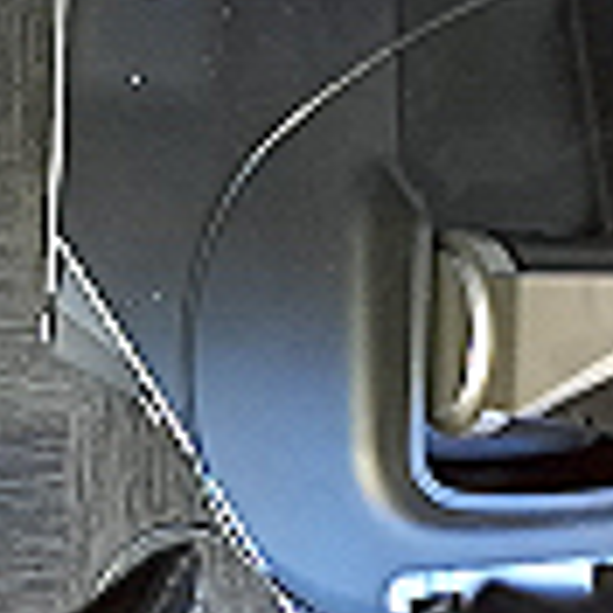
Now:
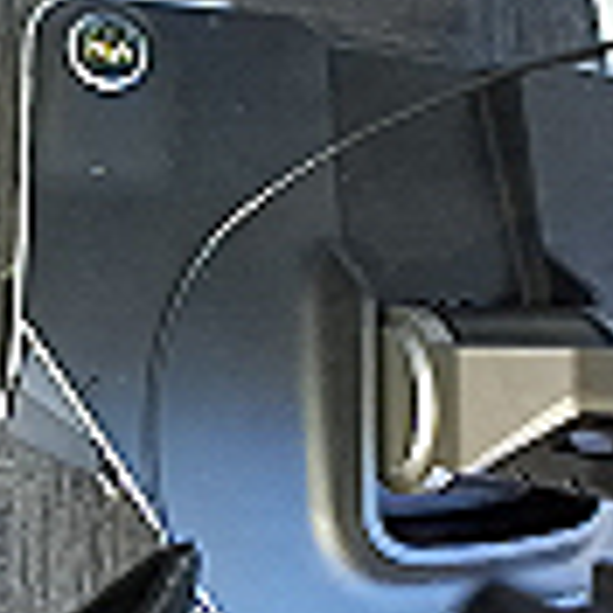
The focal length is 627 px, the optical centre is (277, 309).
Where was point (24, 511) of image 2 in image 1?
[78, 431]
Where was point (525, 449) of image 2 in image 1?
[590, 393]
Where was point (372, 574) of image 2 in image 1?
[417, 517]
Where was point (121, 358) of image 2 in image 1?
[158, 279]
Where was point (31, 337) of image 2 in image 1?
[66, 254]
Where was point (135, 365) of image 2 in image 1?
[172, 287]
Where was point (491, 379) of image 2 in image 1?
[556, 312]
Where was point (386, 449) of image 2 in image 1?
[436, 387]
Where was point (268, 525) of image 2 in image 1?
[305, 458]
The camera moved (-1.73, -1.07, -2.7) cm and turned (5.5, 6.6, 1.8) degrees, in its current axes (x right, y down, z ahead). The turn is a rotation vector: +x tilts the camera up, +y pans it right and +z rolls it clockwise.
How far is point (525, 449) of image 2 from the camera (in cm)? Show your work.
Same point in image 1: (590, 393)
Lens distortion: small
Corrected for the turn = (590, 393) rotated by (-5.5, -6.6, -1.8) degrees = (512, 441)
Disparity in x = 512 - 525 = -13 px
Pixels from centre = 512 - 277 = 235 px
Depth = (focal length * move right - pixels from centre * move ahead) / disparity = (627 * (-1.73) - 235 * (-2.7)) / (-13) = (-1084.71 - (-634.5)) / (-13) = -450.21 / (-13) = 34.6 cm
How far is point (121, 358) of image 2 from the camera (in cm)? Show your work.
Same point in image 1: (158, 279)
Lens distortion: small
Corrected for the turn = (158, 279) rotated by (-5.5, -6.6, -1.8) degrees = (81, 344)
Disparity in x = 81 - 121 = -40 px
Pixels from centre = 81 - 277 = -196 px
Depth = (focal length * move right - pixels from centre * move ahead) / disparity = (627 * (-1.73) - (-196) * (-2.7)) / (-40) = (-1084.71 - 529.2) / (-40) = -1613.91 / (-40) = 40.3 cm
